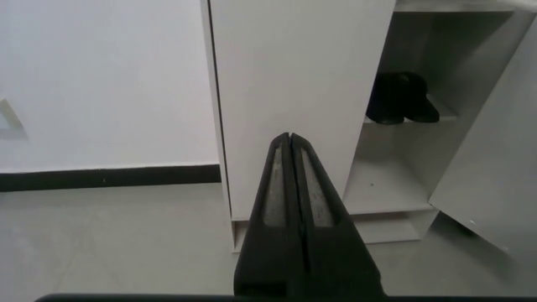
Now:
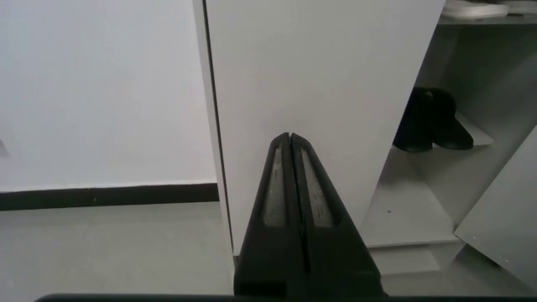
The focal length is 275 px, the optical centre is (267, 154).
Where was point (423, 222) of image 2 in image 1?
[401, 193]
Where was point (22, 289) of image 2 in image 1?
[42, 257]
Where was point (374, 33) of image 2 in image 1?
[343, 17]
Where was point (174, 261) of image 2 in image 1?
[179, 233]
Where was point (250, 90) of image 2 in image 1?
[246, 63]
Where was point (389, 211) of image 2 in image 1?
[372, 184]
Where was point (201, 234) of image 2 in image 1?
[203, 210]
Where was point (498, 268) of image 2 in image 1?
[471, 236]
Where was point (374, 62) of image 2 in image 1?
[345, 40]
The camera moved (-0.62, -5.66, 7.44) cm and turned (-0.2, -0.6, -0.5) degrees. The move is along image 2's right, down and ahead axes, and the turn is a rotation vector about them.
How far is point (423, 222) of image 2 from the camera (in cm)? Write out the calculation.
Match in image 1: (401, 193)
Lens distortion: small
Without the rotation = (401, 193) rotated by (0.2, 0.6, 0.5) degrees = (404, 193)
Parallax in y = 193 - 222 = -29 px
Pixels from centre = 193 - 154 = 39 px
Depth = (focal length × move down - pixels from centre × move ahead) / parallax = (275 × (-5.66) - 39 × 7.44) / (-29) = (-1556.5 - 290.16) / (-29) = -1846.66 / (-29) = 63.7 cm
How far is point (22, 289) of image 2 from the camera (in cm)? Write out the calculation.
Match in image 1: (42, 257)
Lens distortion: small
Without the rotation = (42, 257) rotated by (0.2, 0.6, 0.5) degrees = (46, 253)
Parallax in y = 253 - 289 = -36 px
Pixels from centre = 253 - 154 = 99 px
Depth = (focal length × move down - pixels from centre × move ahead) / parallax = (275 × (-5.66) - 99 × 7.44) / (-36) = (-1556.5 - 736.56) / (-36) = -2293.06 / (-36) = 63.7 cm
